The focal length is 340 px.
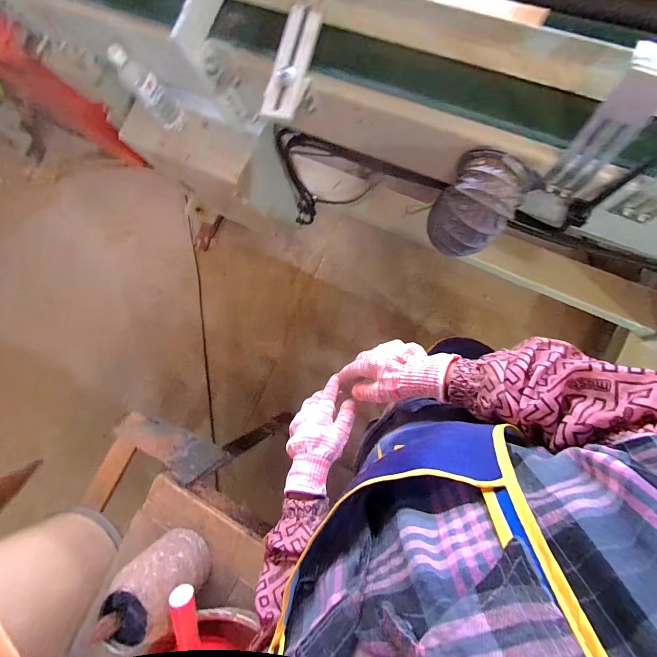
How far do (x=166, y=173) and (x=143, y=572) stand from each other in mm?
1421

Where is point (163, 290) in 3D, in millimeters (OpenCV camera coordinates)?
(-741, -173, 1496)

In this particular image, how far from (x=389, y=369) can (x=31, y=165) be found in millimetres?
2140

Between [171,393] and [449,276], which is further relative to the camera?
[171,393]

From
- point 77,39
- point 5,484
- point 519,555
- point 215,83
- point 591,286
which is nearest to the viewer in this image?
point 519,555

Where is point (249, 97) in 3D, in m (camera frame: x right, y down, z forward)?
(-0.157, -0.459, 0.656)

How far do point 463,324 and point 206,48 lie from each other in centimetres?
114.1

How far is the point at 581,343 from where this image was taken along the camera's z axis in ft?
3.777

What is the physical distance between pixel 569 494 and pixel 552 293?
1182mm

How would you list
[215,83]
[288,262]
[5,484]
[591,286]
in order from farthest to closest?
[288,262], [591,286], [5,484], [215,83]

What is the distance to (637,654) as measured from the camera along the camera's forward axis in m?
0.128

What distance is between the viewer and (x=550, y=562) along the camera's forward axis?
158 millimetres

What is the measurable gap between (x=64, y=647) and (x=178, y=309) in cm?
111.5

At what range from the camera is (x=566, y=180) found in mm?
475

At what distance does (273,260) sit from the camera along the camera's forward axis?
57.18 inches

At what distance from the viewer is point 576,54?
441mm

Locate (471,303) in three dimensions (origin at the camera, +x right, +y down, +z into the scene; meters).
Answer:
(0.549, -0.098, 1.286)

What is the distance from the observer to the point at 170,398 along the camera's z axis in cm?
146.8

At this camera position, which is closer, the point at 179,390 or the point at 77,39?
the point at 77,39

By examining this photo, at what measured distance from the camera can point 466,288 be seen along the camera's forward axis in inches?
50.55

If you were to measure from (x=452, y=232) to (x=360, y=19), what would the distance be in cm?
36.9

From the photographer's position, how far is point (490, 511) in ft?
0.653

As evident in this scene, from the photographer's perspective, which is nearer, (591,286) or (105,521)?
(105,521)
